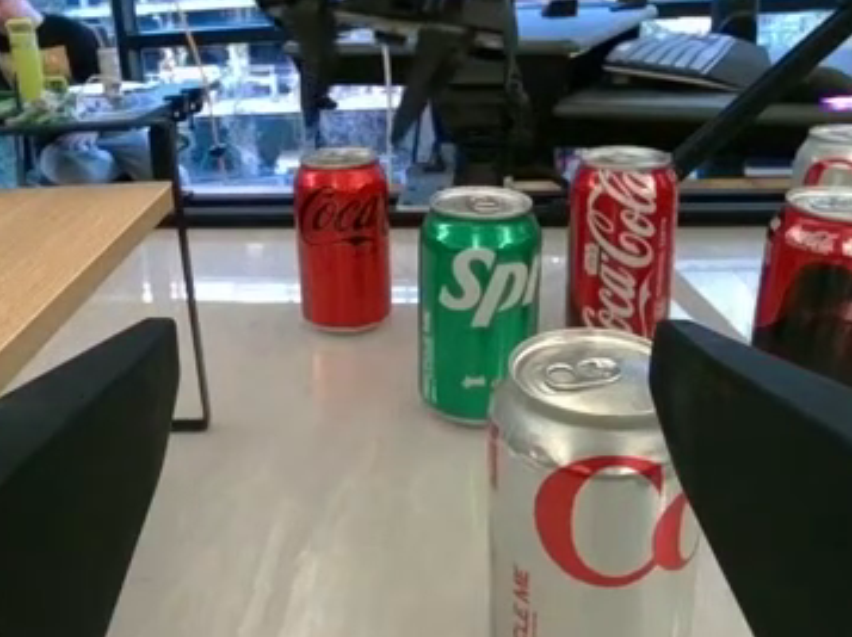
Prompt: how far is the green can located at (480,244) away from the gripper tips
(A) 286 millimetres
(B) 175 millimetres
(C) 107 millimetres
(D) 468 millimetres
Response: A

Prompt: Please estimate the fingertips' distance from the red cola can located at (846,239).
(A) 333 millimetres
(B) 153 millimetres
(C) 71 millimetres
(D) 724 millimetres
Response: A

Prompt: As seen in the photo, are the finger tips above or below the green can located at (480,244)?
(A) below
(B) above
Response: A

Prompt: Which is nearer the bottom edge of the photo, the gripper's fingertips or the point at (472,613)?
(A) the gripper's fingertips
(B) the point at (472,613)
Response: B

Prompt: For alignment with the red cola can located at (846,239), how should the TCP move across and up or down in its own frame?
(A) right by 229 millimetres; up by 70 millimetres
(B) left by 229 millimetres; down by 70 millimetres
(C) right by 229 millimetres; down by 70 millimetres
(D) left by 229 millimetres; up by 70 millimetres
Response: C

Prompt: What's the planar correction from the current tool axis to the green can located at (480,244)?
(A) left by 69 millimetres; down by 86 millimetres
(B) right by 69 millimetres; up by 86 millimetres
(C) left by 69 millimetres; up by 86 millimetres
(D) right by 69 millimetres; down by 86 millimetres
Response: D

